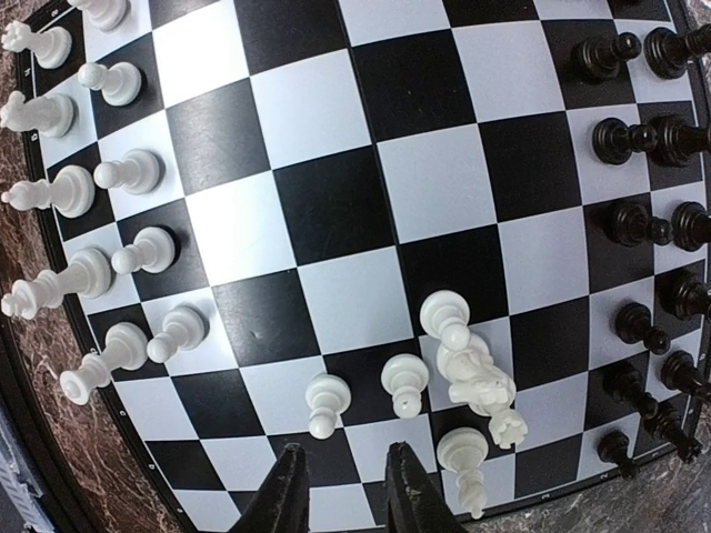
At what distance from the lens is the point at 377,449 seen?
136mm

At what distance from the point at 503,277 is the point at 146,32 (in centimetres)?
15.0

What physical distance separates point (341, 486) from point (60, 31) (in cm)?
21.9

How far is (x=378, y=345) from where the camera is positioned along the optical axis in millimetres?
125

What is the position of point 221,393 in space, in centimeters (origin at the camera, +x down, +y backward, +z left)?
(4.8, -13.5, 4.7)

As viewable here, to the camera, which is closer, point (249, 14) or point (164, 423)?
point (249, 14)

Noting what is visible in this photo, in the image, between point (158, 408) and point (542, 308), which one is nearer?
point (542, 308)

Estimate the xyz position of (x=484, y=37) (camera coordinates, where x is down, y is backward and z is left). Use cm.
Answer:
(-7.2, -9.8, -4.3)

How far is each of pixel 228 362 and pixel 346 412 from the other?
0.047m

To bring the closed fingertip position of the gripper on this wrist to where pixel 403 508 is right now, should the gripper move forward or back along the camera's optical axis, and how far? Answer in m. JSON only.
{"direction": "back", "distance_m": 0.027}

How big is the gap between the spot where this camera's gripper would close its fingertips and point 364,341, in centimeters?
4.2

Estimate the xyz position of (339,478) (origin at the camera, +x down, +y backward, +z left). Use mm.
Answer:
(87, -141, 3)

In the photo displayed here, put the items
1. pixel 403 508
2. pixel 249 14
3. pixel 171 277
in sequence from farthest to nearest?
pixel 171 277 → pixel 249 14 → pixel 403 508

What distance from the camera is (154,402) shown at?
0.139 m

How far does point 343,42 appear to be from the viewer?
10.3cm

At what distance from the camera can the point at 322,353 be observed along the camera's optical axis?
5.00 inches

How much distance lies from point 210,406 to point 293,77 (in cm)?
12.3

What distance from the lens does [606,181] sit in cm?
10.5

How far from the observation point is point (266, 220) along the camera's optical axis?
117mm

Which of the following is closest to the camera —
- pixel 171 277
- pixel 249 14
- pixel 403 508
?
pixel 403 508

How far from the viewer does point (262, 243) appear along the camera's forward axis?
0.119 m

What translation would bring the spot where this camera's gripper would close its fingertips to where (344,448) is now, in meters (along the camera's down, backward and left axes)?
(0.018, -0.043, 0.001)

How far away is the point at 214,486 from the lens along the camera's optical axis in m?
0.149

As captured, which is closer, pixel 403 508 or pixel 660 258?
pixel 403 508

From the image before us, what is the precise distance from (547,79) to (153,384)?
182 mm

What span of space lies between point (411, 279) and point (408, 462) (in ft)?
0.187

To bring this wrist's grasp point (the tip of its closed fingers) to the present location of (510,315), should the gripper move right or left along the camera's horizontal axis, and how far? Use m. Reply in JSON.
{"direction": "right", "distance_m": 0.055}
